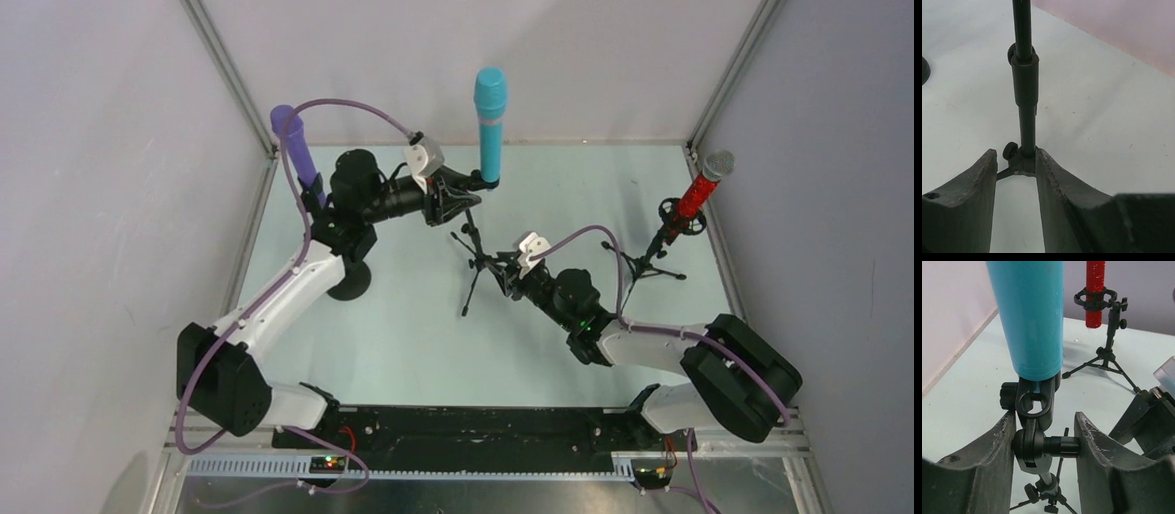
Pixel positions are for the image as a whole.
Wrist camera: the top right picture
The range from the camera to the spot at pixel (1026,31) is 0.14 metres.
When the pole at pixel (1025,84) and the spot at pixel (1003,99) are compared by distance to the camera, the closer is the pole at pixel (1025,84).
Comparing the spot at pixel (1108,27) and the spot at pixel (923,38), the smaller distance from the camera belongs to the spot at pixel (923,38).
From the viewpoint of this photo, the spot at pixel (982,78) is 0.42 metres away.
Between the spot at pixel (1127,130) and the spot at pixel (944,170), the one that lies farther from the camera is the spot at pixel (1127,130).
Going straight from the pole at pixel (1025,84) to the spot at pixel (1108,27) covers 0.49 metres.
